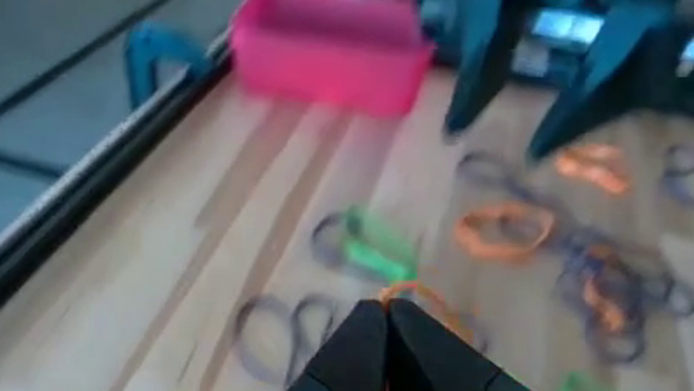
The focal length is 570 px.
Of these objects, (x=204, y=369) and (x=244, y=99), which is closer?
(x=204, y=369)

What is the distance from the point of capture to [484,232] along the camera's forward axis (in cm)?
42.5

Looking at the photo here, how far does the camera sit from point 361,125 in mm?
526

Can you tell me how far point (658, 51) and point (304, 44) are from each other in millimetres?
313

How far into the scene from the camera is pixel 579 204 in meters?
0.46

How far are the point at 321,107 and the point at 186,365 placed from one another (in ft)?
0.98

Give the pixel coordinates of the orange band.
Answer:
(386, 295)

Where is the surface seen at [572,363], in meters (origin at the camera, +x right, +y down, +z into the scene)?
(0.135, 0.101, 0.337)

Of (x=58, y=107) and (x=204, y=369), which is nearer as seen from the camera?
(x=204, y=369)

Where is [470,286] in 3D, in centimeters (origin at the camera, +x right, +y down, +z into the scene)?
(8.3, 6.1, 37.9)

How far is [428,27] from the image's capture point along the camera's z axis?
343mm

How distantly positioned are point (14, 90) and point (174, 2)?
105.5cm

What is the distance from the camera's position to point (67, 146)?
74.34 inches

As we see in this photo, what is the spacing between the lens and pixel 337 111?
54.1 cm

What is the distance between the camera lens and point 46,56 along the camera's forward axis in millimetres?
2391

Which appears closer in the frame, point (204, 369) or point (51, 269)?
point (204, 369)

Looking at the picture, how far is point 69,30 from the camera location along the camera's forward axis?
260.5 cm

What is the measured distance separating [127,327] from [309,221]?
14.6 centimetres
